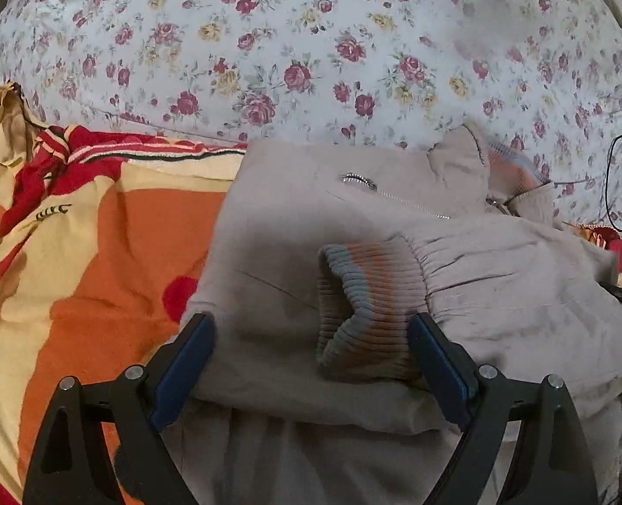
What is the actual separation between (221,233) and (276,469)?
116 millimetres

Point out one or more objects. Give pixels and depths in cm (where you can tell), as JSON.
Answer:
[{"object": "jacket", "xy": [324, 228]}, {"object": "floral sheet", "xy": [324, 45], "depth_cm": 19.4}, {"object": "orange-and-red blanket", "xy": [106, 263], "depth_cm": 13.1}, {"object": "striped ribbed cuff", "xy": [368, 306], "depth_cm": 10.2}, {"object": "zip", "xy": [394, 195]}]

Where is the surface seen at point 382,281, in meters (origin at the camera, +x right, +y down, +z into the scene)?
(0.030, 0.012, 0.110)

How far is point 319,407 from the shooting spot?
9.0 centimetres

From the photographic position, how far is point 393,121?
0.227 m

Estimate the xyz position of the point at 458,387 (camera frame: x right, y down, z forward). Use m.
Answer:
(0.044, 0.041, 0.065)

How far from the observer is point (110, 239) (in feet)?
0.470

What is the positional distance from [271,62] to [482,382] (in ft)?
0.881

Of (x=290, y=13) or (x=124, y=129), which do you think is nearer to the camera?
(x=290, y=13)

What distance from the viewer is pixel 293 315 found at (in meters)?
0.115

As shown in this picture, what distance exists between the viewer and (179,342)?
0.277 ft

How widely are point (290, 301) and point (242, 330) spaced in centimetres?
2.5

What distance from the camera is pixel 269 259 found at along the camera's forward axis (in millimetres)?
130

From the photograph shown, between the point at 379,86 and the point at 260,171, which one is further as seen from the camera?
the point at 379,86

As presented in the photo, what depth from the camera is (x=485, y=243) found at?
0.133 metres

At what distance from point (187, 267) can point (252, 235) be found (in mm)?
44

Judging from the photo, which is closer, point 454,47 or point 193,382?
point 193,382

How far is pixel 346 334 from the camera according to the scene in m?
0.099
